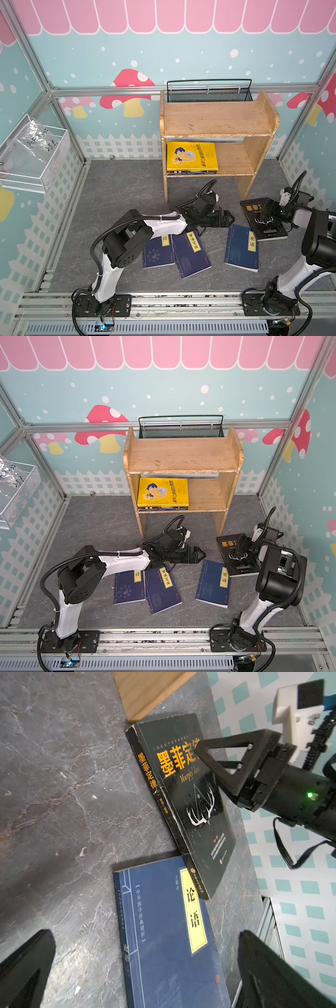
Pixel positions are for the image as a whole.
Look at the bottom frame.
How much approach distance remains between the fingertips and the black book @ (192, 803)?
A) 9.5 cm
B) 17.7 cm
B
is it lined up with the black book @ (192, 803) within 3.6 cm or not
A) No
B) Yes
A
